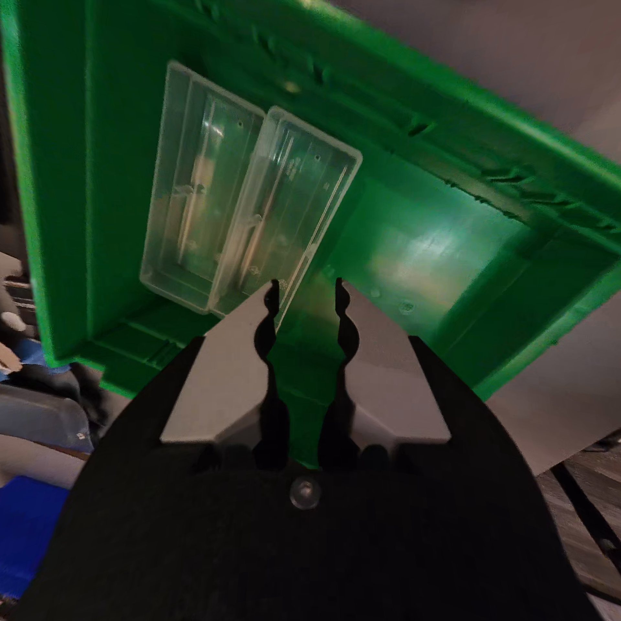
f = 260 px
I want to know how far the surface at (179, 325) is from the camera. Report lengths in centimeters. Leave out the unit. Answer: 22.6
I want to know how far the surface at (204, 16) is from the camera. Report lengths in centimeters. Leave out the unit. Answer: 10.8
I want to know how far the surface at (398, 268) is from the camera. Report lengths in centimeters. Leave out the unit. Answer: 20.9
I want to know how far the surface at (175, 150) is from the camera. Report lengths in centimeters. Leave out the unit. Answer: 16.8
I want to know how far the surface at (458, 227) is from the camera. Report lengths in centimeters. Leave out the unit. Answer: 19.0
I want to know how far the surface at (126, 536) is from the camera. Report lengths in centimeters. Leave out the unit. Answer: 4.4
